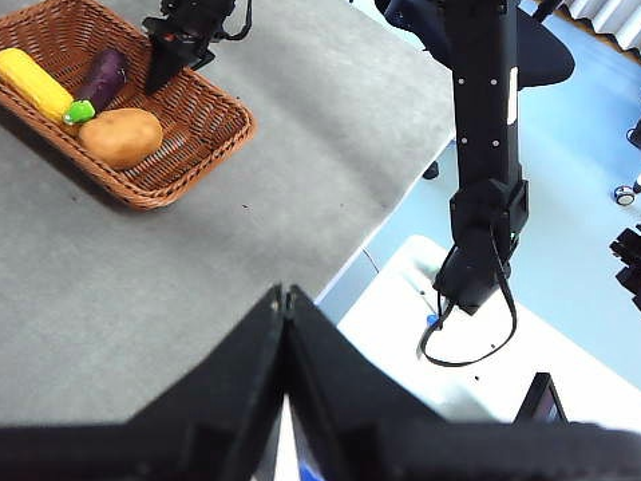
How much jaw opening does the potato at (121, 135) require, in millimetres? roughly 78 mm
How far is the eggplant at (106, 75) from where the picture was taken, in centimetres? roughly 68.3 cm
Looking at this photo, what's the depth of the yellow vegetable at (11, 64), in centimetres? roughly 63.7 cm
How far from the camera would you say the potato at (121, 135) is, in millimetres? roughly 620 mm
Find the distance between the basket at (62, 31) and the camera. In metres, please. roughly 0.729 m
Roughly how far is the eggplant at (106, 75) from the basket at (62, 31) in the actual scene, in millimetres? roughly 101 mm
